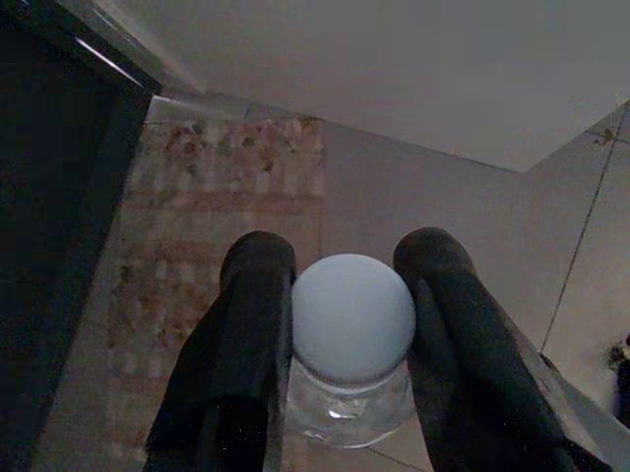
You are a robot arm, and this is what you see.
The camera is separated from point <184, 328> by 28.3 inches.
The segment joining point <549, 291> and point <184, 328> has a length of 23.9 inches.
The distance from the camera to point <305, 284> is 3.3 inches.
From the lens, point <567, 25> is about 10.8 inches away.
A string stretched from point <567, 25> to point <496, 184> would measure 14.6 inches.
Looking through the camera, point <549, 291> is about 23.2 inches away.
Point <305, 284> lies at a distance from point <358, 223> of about 22.9 inches.
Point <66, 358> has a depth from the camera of 29.8 inches.
